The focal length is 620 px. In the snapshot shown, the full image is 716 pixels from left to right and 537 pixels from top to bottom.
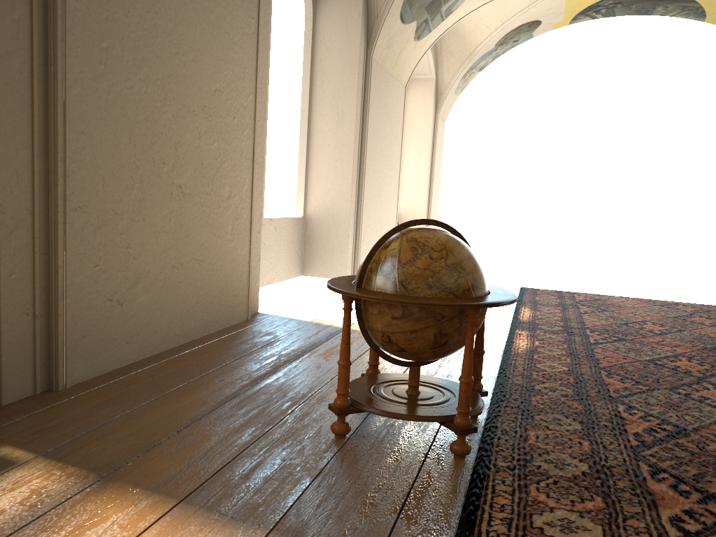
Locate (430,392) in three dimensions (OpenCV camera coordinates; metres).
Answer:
(0.50, 0.78, 4.32)

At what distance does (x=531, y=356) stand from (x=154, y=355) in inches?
149

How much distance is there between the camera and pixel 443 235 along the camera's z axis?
3995 millimetres

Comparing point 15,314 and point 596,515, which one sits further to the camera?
point 15,314

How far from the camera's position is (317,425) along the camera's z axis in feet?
13.9

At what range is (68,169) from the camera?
4.47 meters

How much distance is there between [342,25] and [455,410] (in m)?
9.11

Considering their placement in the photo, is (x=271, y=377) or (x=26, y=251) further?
(x=271, y=377)

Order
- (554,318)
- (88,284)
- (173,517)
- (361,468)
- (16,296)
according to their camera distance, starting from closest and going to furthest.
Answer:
1. (173,517)
2. (361,468)
3. (16,296)
4. (88,284)
5. (554,318)

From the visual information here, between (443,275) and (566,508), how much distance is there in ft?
4.78

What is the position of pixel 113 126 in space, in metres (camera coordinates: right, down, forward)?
(-1.94, -1.22, 4.92)

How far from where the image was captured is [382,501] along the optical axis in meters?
3.21

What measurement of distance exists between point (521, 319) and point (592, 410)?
3.85 meters

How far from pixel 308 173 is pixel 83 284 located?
24.1 ft

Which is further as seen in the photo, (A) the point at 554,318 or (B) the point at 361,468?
(A) the point at 554,318

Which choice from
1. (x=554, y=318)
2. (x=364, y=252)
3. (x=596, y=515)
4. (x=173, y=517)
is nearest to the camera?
(x=173, y=517)

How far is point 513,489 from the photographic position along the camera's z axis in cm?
338

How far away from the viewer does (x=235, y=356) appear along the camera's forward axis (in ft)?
19.2

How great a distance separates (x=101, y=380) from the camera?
16.1 feet

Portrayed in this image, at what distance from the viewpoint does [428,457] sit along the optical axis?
3.81 m

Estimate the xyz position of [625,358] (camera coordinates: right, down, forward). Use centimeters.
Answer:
(286, 83, 663)

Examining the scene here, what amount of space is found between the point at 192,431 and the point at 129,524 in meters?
1.14

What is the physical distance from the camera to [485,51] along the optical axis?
18.4m
